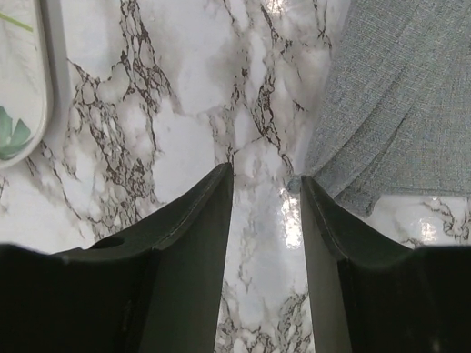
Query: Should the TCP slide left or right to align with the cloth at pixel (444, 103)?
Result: Right
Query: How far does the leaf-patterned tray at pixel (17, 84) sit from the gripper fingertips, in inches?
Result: 6.6 in
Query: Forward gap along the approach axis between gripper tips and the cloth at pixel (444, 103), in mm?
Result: 58 mm
